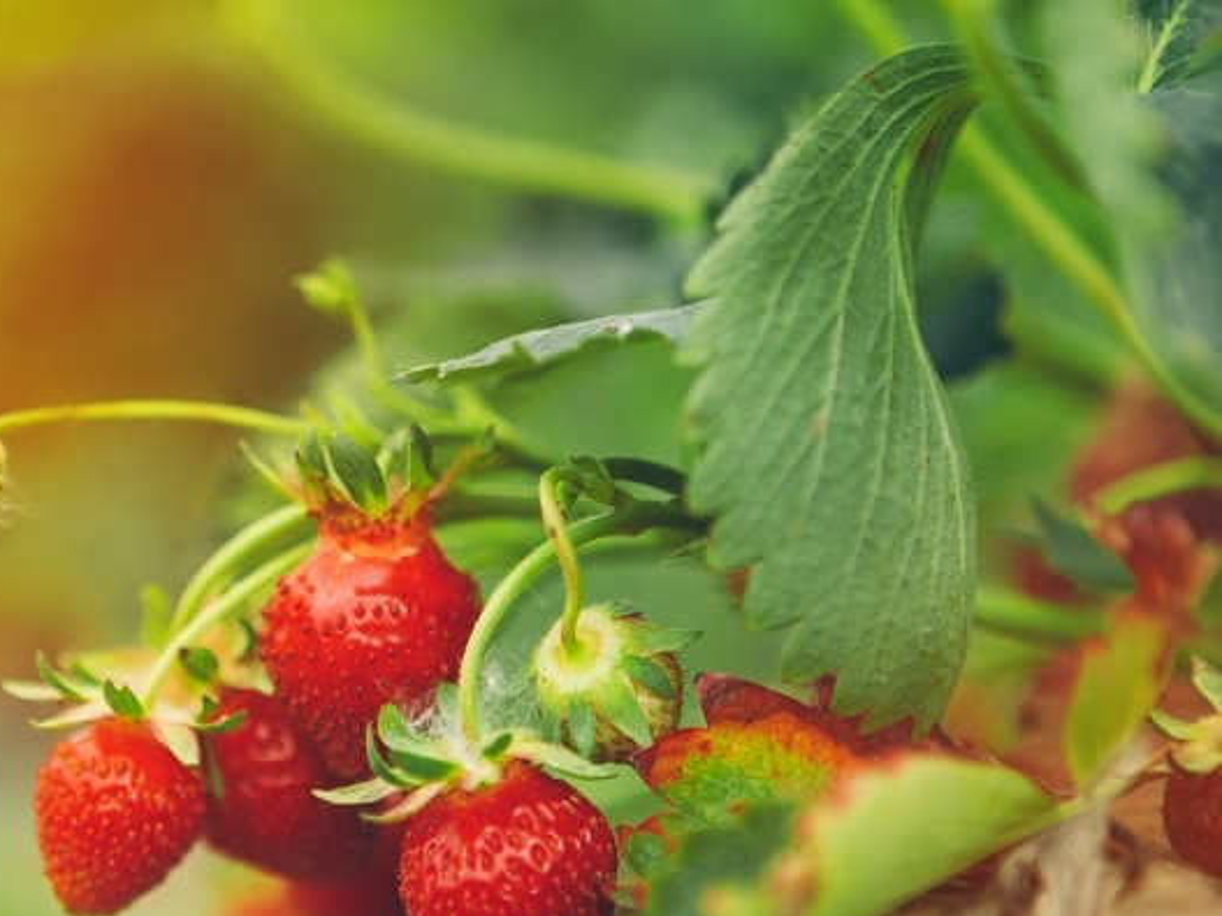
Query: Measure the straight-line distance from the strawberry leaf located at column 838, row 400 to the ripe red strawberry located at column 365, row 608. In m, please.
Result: 0.067 m
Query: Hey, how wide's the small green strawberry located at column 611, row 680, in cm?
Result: 1.9 cm
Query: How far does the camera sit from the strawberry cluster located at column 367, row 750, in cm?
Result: 33.7 cm
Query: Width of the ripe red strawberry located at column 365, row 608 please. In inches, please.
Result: 1.1 in
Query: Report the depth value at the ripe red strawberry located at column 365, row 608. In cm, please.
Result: 34.7 cm
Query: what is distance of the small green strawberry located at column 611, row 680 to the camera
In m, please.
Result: 0.331 m
